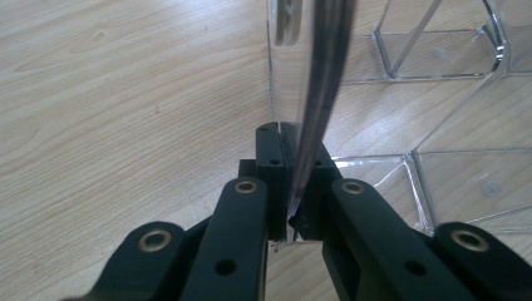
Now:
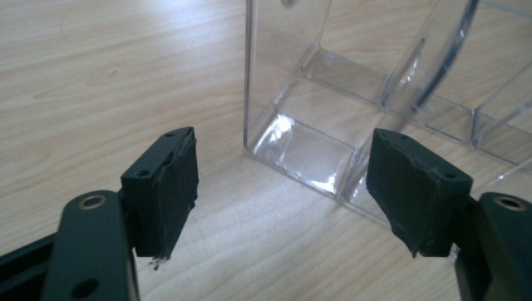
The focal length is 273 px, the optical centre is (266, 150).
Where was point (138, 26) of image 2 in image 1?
out of view
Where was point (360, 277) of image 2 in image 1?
hidden
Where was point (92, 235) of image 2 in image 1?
on the gripper
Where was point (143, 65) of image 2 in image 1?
[132, 24]
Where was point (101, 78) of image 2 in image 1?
[86, 43]
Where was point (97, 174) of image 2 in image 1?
[88, 151]
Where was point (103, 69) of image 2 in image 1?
[88, 33]
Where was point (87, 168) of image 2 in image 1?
[77, 145]
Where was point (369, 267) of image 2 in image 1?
hidden
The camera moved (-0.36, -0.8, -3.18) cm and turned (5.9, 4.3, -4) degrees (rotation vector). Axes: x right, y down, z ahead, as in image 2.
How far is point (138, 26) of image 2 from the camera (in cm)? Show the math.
Match in image 1: out of view, so can't triangulate
Estimated depth: about 27.5 cm
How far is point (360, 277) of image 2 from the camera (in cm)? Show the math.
Match in image 1: hidden, so can't triangulate
Estimated depth: about 16.8 cm
